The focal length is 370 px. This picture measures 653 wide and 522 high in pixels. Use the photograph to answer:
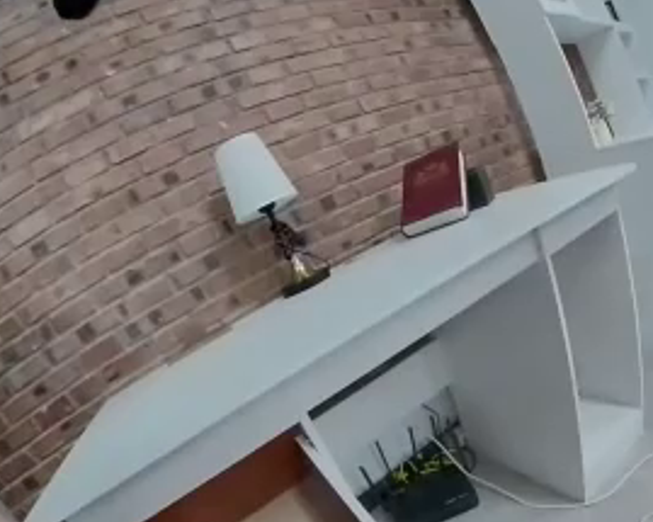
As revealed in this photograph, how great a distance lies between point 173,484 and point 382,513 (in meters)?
0.84

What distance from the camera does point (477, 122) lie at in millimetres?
1368

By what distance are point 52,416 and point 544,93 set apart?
1.85 m

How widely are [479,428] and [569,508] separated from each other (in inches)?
13.95

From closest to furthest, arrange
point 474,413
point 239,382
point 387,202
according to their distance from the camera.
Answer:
point 239,382, point 474,413, point 387,202

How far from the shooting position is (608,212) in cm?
71.7

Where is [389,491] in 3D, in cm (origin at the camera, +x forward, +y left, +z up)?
(95.8, -20.3, -69.3)

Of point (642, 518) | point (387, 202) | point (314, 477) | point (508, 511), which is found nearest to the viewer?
point (314, 477)

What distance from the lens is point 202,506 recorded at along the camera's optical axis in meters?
0.42

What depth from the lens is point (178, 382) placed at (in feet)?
1.90

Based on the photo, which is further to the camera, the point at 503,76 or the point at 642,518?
the point at 503,76

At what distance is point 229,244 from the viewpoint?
962 millimetres

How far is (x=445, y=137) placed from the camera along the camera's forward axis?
1295 mm

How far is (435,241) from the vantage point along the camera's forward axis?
0.71 metres

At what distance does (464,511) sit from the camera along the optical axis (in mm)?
810

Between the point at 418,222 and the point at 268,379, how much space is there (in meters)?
0.60

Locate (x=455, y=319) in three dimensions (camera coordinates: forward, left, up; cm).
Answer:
(91.4, -33.1, -13.8)

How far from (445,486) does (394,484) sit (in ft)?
0.56

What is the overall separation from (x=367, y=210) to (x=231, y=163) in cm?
44.6

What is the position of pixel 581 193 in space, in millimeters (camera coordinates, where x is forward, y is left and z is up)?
(610, -449, 147)

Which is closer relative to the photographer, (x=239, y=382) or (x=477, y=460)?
(x=239, y=382)

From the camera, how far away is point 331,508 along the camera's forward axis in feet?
1.38
